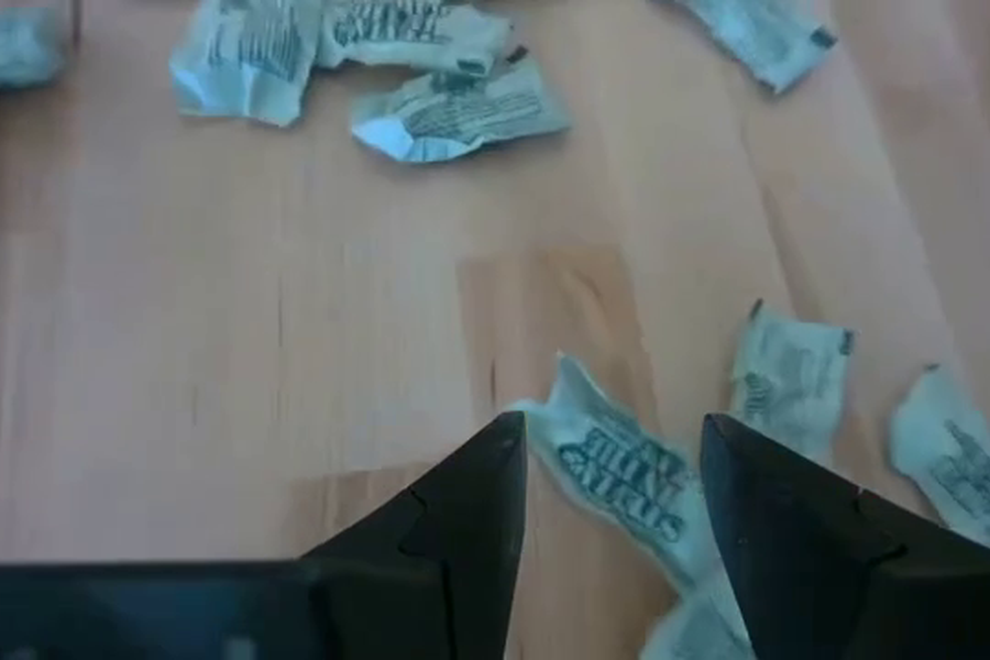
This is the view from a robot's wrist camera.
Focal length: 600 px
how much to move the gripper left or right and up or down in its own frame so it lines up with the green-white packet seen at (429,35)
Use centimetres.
Left: 4.5 centimetres, up: 7.6 centimetres
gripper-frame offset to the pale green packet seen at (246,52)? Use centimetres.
Left: 8.9 centimetres, up: 7.2 centimetres, forward: 6.4 centimetres
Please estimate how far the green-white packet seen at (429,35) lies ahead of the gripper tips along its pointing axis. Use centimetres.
Around 7.5 centimetres
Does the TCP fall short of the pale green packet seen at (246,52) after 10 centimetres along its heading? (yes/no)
No
